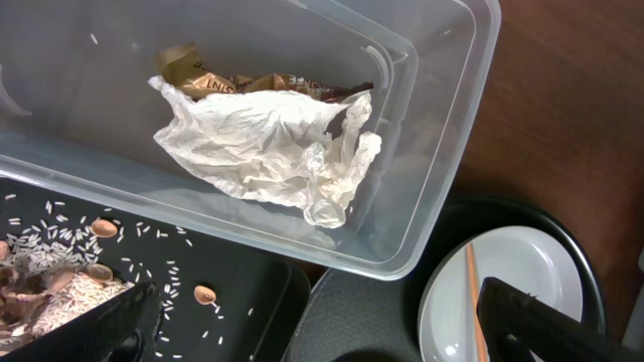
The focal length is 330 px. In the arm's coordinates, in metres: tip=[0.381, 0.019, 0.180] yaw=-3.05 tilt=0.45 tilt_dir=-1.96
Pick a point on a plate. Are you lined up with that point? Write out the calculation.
Plate: at (521, 256)
Going straight down, the gripper lands at: (274, 210)
Offset right in the picture ≈ 0.256 m
Offset up in the picture ≈ -0.057 m
Picture right, in the arm's axes = (cos(yaw), sin(yaw)) = (cos(-3.05), sin(-3.05)) = (-0.996, -0.091)
Picture up, in the arm's axes = (-sin(yaw), cos(yaw)) = (0.091, -0.996)
Move = offset right * picture right + offset up * picture up = 0.256 * (-0.996, -0.091) + (-0.057) * (0.091, -0.996) = (-0.260, 0.033) m
Target = tip + move = (0.381, 0.019) + (-0.260, 0.033) = (0.121, 0.052) m
Distance to move = sqrt((-0.260)^2 + 0.033^2) = 0.262 m
Lined up (within 0.02 m)? 0.262 >= 0.02, so no
